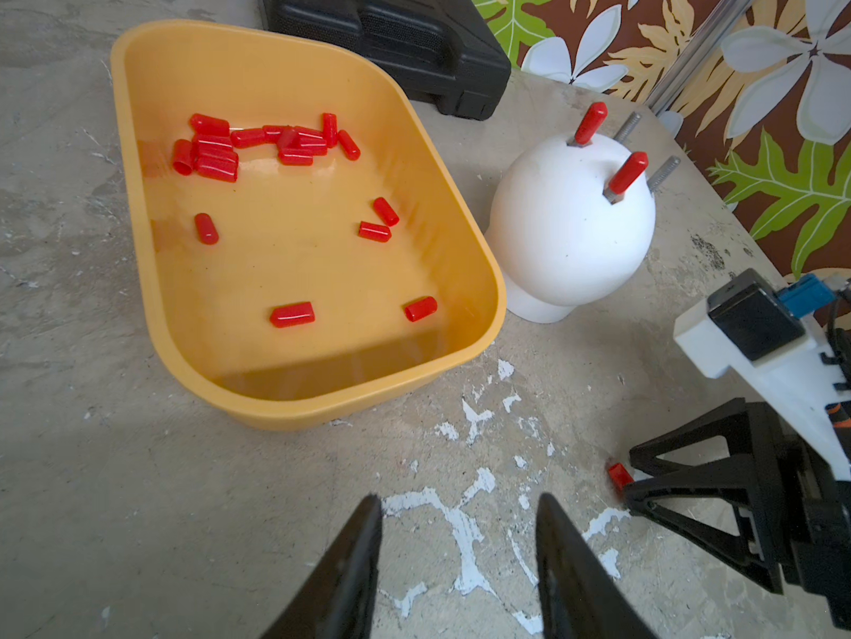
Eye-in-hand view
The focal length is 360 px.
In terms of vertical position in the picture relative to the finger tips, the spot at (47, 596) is further down.
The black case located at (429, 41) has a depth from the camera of 14.1 in.
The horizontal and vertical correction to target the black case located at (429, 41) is 1.3 in to the left and 6.1 in up.
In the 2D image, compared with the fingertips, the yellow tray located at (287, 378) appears higher.
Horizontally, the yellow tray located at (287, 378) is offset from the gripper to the left.
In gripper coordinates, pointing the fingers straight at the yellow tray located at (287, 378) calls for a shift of 3.8 in to the left and 1.2 in down.
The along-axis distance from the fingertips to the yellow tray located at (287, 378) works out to 3.9 in.
